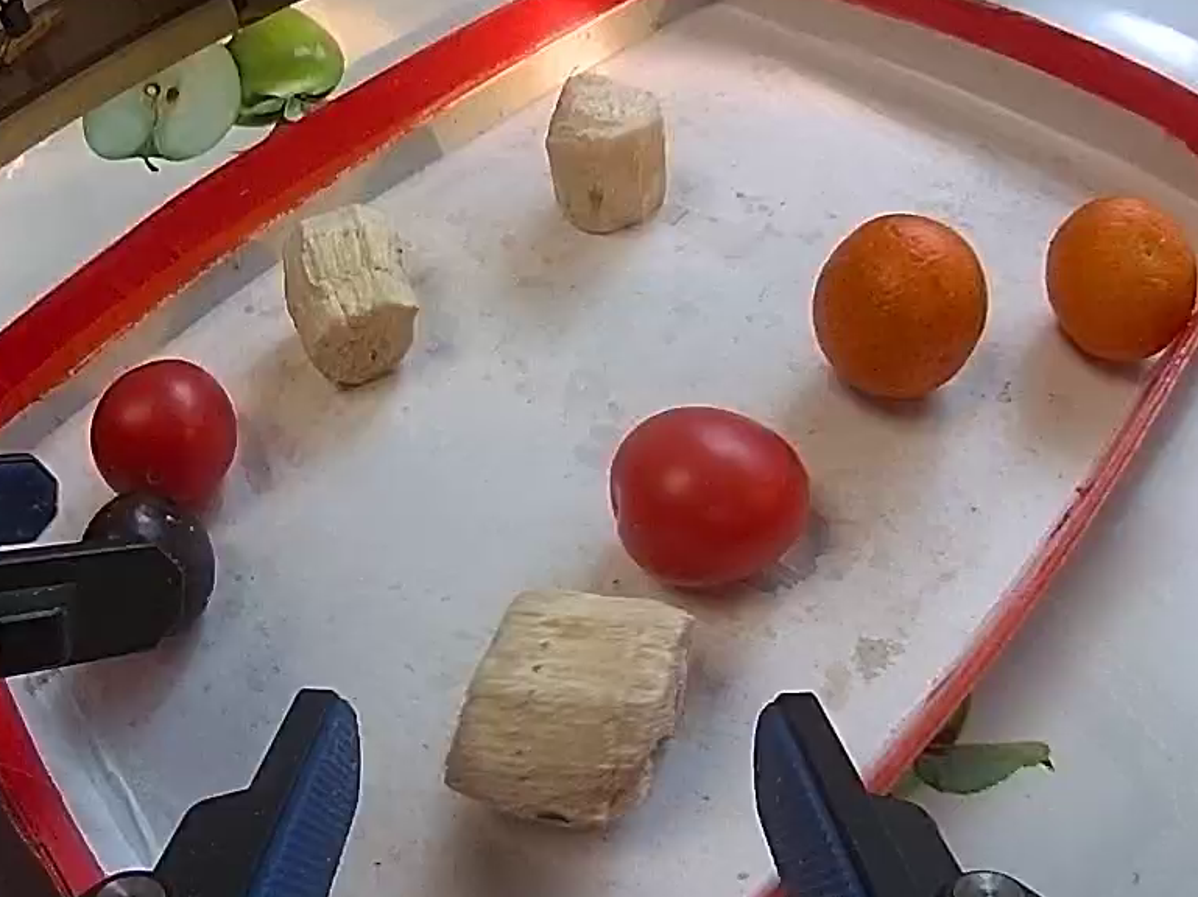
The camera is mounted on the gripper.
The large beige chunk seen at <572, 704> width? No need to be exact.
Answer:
approx. 3cm
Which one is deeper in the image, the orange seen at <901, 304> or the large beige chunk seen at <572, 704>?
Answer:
the orange
